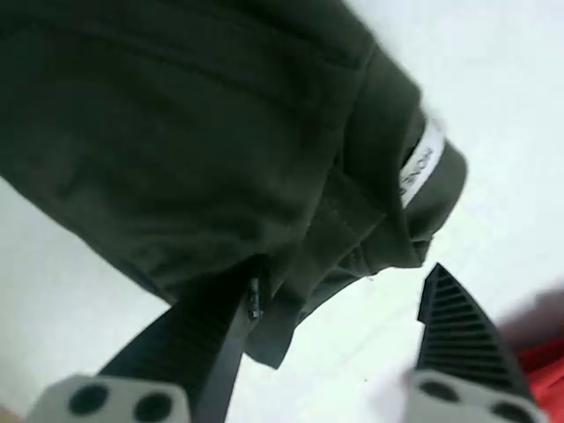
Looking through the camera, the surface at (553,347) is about 177 mm away.
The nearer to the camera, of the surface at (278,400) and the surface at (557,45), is the surface at (557,45).
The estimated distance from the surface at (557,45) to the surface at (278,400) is 182 mm.
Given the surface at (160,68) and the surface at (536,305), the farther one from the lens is the surface at (536,305).
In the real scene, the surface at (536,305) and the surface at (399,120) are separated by 113 mm, point to point.
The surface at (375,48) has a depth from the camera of 129 mm.
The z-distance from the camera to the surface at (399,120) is 132 mm.
